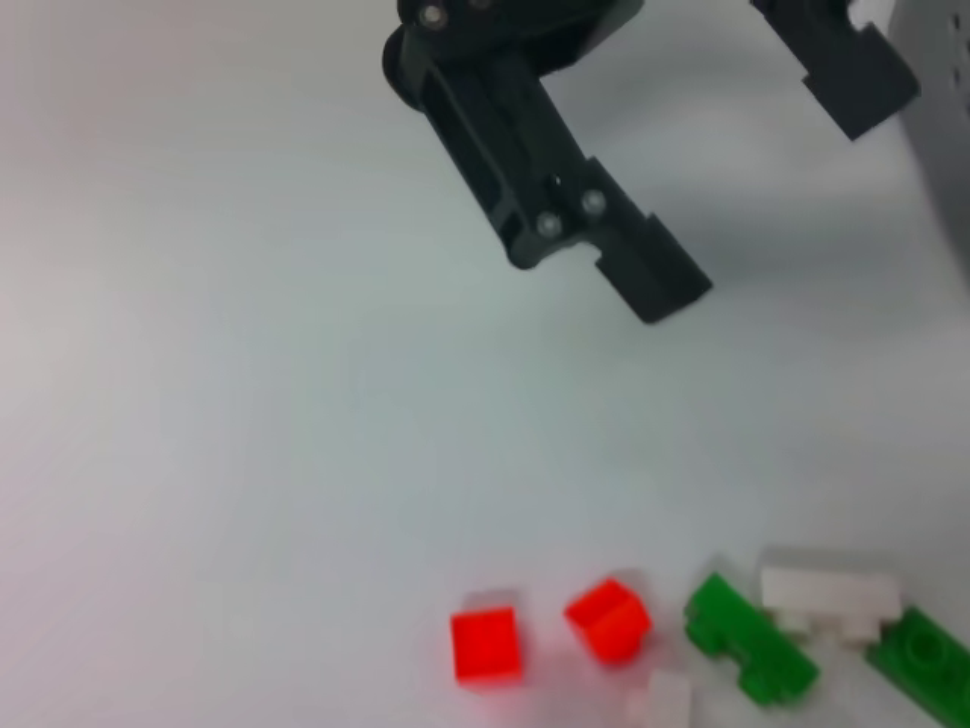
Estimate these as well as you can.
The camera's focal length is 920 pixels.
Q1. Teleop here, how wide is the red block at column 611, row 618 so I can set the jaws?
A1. 0.6 inches.

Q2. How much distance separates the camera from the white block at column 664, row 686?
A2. 8.4 inches.

